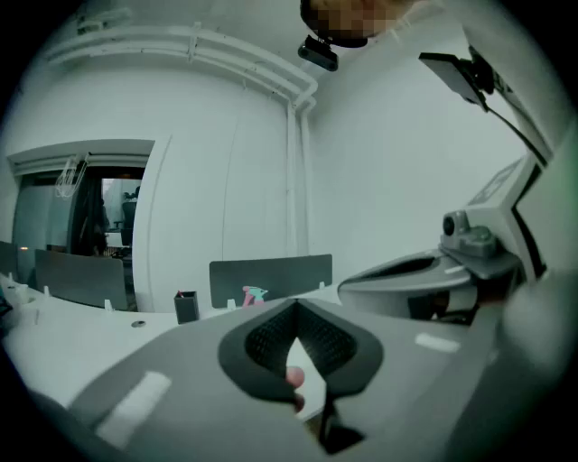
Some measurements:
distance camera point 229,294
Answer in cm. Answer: 59.3 cm
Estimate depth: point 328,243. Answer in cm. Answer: 112.0 cm
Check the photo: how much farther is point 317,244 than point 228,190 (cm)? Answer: 31.3 cm
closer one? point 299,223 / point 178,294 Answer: point 178,294
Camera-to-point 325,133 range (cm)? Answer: 116.0 cm
